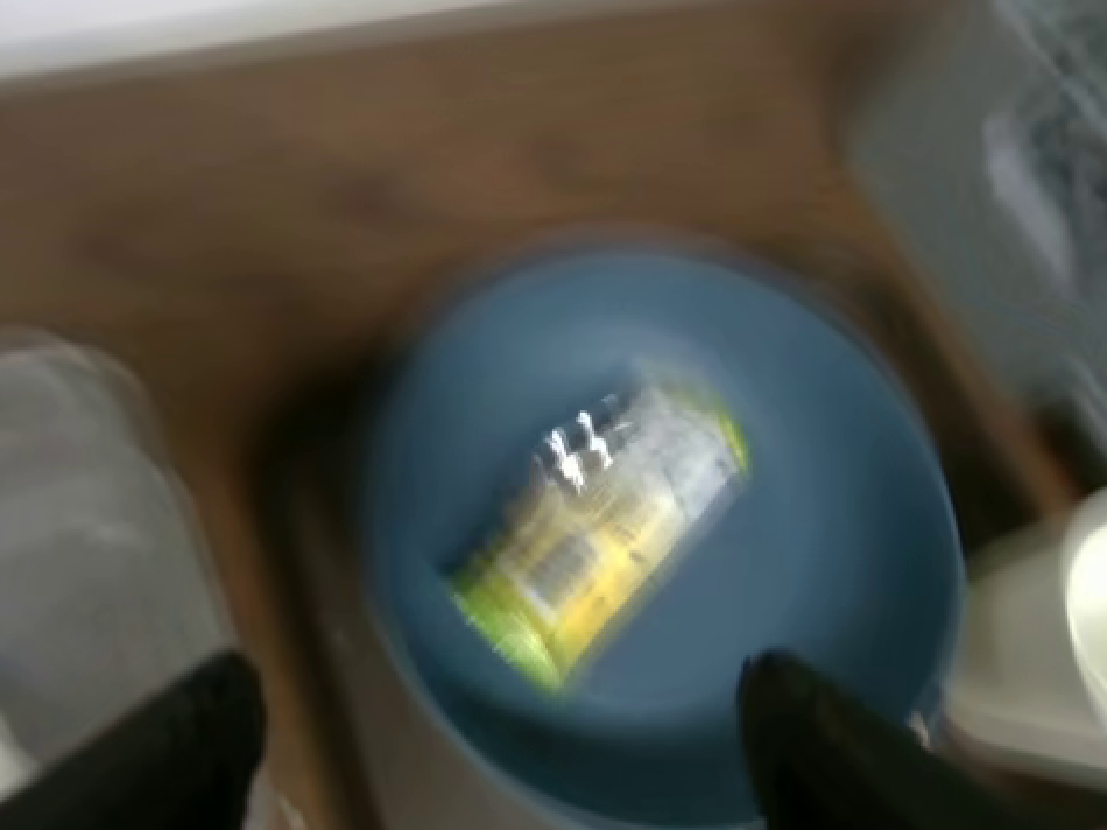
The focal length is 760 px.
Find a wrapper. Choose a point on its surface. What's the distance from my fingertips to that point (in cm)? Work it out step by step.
Where the fingertips would meet: at (490, 689), depth ≈ 9.5 cm
Wrapper: at (597, 537), depth ≈ 25.6 cm
Ahead = object depth - fingertip depth = 25.6 - 9.5 = 16.1 cm
Right of the fingertips ≈ 3.5 cm
Down from the fingertips ≈ 0.5 cm
Straight-line distance = sqrt(ahead^2 + right^2 + down^2) = sqrt(16.1^2 + 3.5^2 + 0.5^2) = 16.5 cm
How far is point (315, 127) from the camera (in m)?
0.345
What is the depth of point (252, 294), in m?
0.309
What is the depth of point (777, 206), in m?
0.366
